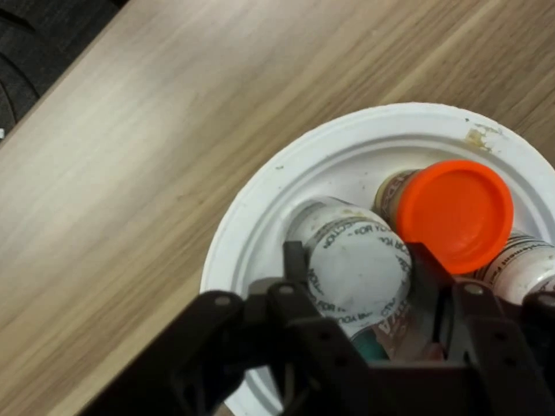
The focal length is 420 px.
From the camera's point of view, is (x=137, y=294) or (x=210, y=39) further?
(x=137, y=294)

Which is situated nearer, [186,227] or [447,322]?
[447,322]

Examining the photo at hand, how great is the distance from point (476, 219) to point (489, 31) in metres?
0.108

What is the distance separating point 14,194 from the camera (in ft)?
0.733

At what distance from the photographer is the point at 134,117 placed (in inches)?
8.63

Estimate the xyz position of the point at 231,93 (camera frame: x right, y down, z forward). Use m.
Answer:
(-0.024, -0.059, 0.220)

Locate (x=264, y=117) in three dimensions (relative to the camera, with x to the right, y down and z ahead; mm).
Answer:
(-7, -48, 224)

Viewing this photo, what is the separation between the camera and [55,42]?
1.192 meters

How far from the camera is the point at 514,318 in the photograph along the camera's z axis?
0.389ft

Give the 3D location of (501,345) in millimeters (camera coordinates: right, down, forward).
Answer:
(49, 30, 93)

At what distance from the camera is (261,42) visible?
216mm

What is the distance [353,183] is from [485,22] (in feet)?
0.353

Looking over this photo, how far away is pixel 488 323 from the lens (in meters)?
0.102

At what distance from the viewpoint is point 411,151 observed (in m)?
0.223

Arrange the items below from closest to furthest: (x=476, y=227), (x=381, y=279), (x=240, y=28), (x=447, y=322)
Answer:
(x=447, y=322)
(x=381, y=279)
(x=476, y=227)
(x=240, y=28)

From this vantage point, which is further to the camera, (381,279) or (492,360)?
(381,279)

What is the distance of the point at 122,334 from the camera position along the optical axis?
244mm

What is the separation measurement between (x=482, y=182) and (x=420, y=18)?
0.096 m

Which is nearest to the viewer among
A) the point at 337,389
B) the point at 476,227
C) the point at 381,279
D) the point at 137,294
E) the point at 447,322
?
the point at 337,389

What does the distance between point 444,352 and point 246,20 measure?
175mm

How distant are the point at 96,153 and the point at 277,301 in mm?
150

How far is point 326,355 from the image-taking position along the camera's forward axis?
90 mm

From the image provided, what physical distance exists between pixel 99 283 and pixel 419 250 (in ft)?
0.571
